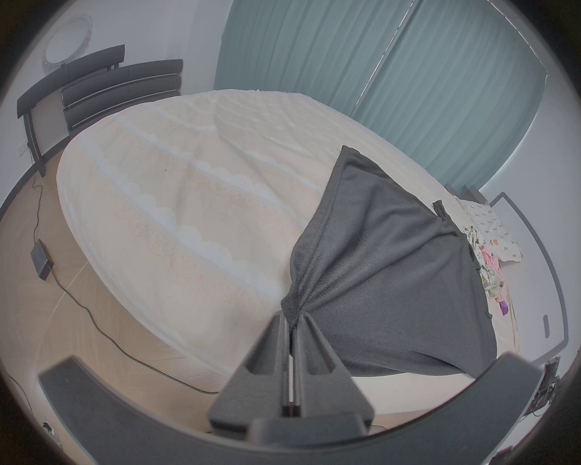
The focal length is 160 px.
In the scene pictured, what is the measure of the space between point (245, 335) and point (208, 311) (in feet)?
0.097

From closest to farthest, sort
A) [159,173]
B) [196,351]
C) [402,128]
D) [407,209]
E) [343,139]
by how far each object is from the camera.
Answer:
[196,351] < [159,173] < [407,209] < [343,139] < [402,128]

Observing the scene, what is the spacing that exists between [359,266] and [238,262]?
0.360 ft

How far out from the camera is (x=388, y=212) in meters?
0.224

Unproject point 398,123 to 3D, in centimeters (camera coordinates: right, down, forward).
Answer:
(102.5, -103.1, 110.6)

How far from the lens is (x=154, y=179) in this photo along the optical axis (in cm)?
12.7

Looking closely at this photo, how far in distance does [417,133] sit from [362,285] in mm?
1798

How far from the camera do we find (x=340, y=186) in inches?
8.63

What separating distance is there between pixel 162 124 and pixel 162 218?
22.0 centimetres

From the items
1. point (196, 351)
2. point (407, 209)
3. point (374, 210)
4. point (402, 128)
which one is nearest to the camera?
point (196, 351)

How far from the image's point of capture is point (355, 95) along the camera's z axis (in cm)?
109.9

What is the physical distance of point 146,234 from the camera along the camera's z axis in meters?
0.099

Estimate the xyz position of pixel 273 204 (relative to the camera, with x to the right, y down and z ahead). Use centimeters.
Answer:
(-1.6, -2.8, 15.4)

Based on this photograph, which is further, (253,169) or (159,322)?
(253,169)

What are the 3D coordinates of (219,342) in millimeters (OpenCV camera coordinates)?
(-47, 73, 86)

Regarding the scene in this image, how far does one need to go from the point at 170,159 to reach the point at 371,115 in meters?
1.709

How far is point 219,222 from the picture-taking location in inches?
4.98

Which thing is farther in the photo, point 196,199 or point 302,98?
point 302,98

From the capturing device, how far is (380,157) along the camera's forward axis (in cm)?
48.6

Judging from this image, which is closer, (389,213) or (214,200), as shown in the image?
(214,200)

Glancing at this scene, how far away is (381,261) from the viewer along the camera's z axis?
0.157 metres

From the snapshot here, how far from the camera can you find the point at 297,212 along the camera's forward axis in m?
0.166

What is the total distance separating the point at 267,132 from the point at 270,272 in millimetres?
280
